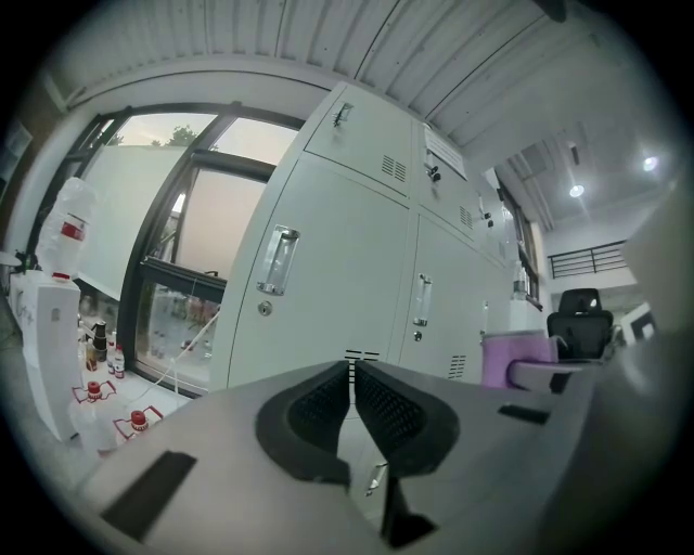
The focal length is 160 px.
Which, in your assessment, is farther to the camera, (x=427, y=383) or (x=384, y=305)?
(x=384, y=305)

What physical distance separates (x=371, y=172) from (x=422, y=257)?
0.221 metres

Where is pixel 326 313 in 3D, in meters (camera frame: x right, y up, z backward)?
(-0.035, -0.056, -0.259)

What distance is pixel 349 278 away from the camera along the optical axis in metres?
0.279

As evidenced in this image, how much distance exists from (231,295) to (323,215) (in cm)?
19.9

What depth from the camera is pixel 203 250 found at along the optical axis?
0.788 meters

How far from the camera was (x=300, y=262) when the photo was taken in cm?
25.3

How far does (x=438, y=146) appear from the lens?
0.461 m

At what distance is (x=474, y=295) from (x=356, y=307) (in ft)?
1.259

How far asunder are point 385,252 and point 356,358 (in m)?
0.204

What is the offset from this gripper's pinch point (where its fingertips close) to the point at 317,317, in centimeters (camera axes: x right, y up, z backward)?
(-5.8, -0.7, -14.3)

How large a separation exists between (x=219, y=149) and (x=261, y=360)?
1.597m

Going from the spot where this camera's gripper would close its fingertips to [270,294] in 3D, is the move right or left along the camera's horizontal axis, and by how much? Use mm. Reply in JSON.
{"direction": "left", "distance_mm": 125}

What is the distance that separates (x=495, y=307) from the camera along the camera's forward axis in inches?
18.26

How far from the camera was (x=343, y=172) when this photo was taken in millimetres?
300

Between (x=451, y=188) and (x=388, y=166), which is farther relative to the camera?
(x=451, y=188)

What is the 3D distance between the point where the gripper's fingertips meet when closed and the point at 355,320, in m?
0.165

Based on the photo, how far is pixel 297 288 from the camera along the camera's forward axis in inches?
9.75

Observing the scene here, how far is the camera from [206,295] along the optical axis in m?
0.753

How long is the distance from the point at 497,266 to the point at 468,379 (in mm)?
430

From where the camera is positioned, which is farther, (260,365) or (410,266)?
(410,266)

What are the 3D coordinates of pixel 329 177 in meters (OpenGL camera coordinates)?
(-0.038, 0.199, -0.288)

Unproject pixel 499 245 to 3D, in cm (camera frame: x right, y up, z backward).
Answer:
(63.3, 14.2, -53.7)

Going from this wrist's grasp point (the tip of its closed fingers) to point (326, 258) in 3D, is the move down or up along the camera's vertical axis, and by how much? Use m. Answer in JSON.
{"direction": "up", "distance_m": 0.088}

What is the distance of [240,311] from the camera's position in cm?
21.5

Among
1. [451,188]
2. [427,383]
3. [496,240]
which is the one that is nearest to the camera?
[427,383]

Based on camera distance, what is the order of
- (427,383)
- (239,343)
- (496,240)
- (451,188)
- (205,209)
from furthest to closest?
(205,209), (496,240), (451,188), (239,343), (427,383)
